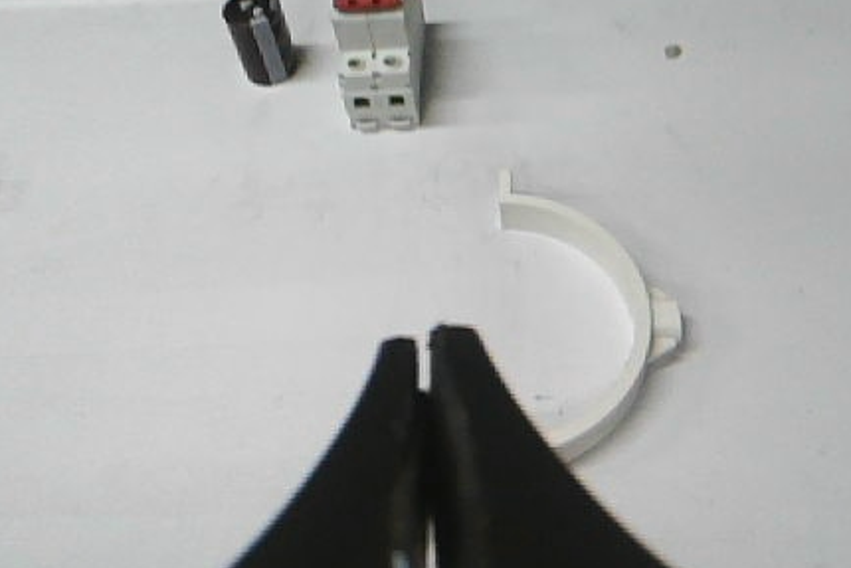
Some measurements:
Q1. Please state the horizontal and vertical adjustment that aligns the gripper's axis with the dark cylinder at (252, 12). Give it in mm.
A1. 90 millimeters left, 40 millimeters down

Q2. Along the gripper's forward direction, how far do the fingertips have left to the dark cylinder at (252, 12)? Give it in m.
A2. ~0.386 meters

